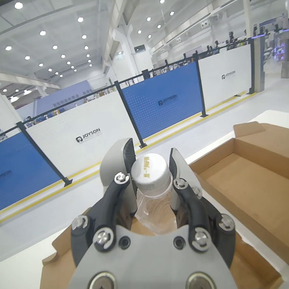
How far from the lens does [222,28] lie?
375.9 cm

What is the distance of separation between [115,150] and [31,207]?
2867 mm

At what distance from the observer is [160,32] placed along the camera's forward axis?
4.002 metres

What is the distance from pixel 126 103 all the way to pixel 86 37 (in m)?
3.149

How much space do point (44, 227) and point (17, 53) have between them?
4438mm

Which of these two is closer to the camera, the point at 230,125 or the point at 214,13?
the point at 230,125

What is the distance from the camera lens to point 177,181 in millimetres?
93

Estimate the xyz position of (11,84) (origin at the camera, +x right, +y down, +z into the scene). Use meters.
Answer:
(-3.508, -1.582, 3.406)

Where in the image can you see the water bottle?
[154,200]

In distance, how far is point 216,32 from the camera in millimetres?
3795

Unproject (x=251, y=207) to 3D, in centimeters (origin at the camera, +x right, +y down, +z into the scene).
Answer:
(27.3, 16.2, 30.3)

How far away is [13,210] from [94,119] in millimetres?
2105

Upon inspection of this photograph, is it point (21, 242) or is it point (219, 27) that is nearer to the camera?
point (21, 242)

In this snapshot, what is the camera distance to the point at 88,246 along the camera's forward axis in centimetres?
6.3

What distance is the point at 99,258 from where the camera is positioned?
0.175ft

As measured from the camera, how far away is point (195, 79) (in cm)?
240.3

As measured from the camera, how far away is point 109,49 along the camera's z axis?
395.3cm

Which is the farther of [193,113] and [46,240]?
[193,113]
